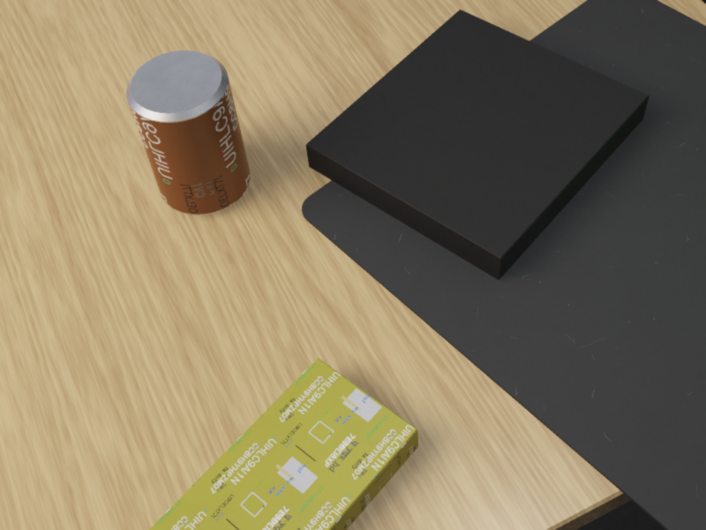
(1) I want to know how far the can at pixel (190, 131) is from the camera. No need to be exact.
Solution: 65 centimetres
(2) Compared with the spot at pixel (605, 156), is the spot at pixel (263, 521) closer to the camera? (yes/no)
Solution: yes
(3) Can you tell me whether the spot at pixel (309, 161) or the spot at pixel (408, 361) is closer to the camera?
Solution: the spot at pixel (408, 361)
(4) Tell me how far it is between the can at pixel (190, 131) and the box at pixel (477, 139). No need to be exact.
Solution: 22 centimetres
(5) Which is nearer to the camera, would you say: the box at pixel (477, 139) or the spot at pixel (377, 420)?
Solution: the spot at pixel (377, 420)
